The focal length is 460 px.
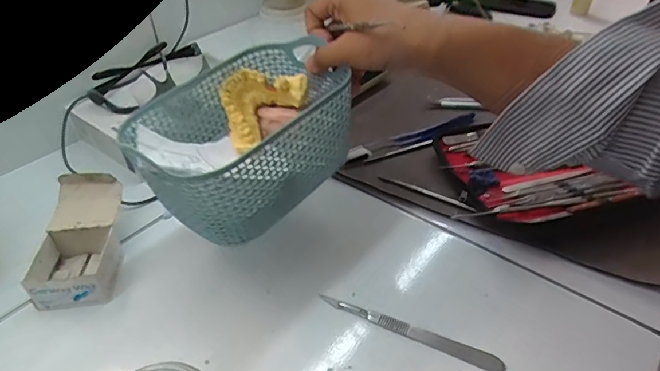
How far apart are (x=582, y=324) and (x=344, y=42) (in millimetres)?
284

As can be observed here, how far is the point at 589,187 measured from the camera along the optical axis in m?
0.436

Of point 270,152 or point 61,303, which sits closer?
point 270,152

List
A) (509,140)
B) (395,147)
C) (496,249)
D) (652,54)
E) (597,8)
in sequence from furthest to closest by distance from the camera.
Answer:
(597,8)
(395,147)
(496,249)
(509,140)
(652,54)

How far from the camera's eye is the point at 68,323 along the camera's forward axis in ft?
1.218

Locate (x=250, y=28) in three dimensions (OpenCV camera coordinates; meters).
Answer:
(-0.107, -0.210, 0.616)

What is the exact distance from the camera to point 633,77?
288 mm

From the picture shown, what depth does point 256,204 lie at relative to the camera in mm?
325

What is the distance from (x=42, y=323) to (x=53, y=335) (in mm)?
15

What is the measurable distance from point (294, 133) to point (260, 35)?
0.315 meters

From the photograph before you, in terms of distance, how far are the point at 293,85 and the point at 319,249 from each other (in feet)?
0.555

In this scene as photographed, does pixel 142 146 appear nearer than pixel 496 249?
Yes

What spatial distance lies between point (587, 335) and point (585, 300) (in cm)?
2.9

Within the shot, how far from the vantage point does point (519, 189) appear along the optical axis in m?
0.447

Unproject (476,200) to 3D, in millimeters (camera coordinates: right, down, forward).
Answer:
(137, 14, 428)

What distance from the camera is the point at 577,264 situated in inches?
15.24

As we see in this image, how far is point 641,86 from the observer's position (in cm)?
28.7

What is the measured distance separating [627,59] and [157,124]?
33.4 cm

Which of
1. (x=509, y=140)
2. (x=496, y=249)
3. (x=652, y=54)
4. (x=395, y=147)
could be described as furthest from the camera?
(x=395, y=147)

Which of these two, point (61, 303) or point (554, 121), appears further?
point (61, 303)

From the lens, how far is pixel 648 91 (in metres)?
0.287

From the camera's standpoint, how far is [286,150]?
323 mm

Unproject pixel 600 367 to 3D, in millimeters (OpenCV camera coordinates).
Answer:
(189, 127, 321)
